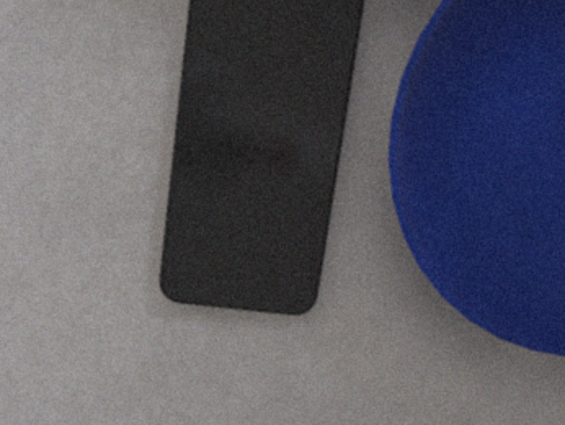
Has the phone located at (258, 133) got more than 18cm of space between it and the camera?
Yes.
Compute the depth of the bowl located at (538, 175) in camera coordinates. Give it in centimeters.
Around 30.0cm.
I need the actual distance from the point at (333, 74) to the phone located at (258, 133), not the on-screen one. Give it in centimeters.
My estimate is 3.8cm.
